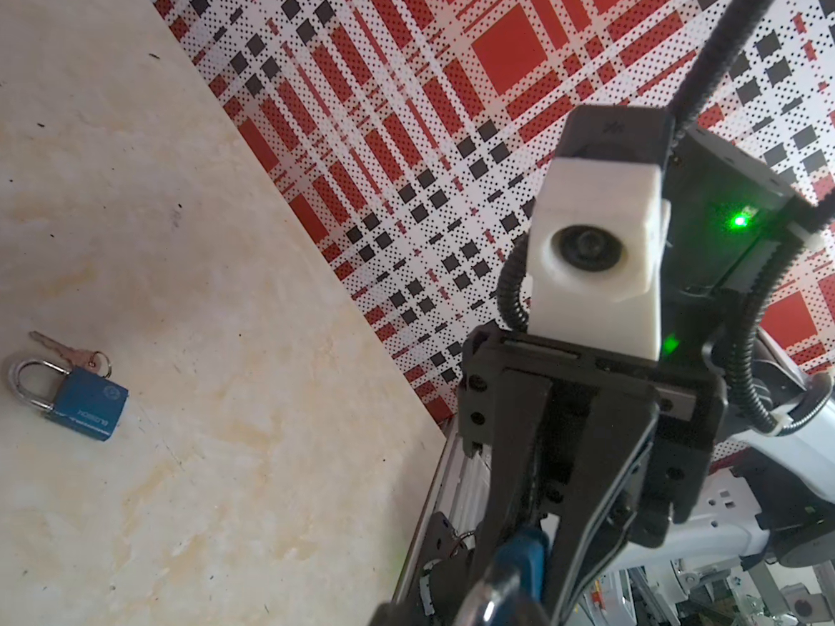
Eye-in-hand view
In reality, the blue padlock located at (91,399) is 1.3 inches wide.
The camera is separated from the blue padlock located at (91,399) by 12.1 inches.
